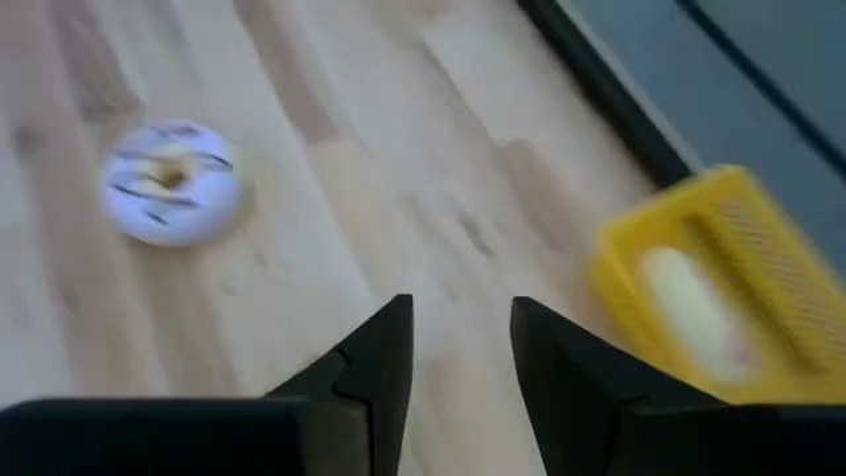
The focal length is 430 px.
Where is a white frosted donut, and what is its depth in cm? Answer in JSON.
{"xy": [173, 198], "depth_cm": 25.8}
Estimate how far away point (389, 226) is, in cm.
29.6
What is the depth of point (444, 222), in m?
0.300
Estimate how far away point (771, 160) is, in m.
1.337
